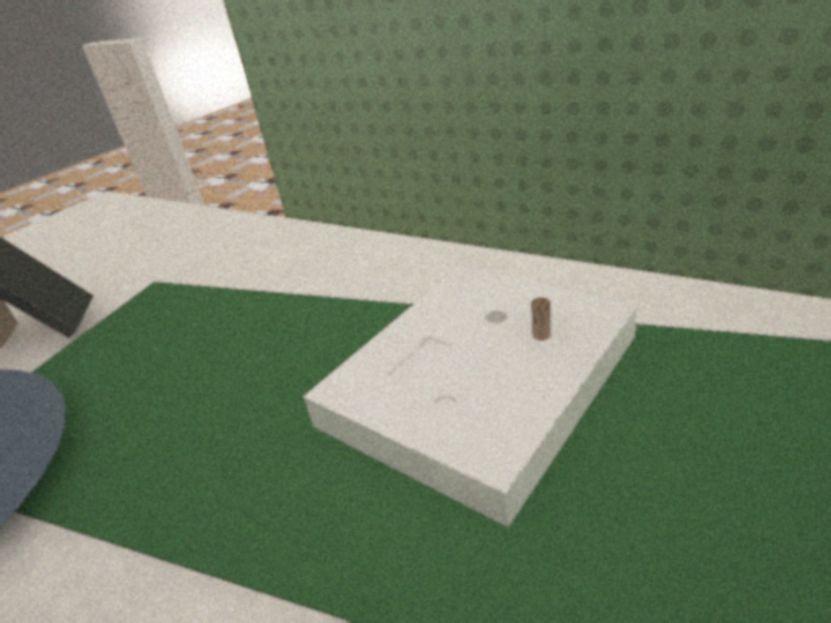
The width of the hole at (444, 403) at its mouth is 0.5 in.
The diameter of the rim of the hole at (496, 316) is 0.6 in.
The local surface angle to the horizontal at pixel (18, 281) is 58 deg.
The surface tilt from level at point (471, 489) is 90 deg.
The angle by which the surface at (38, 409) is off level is 7 deg.
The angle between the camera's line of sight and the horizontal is 33 deg.
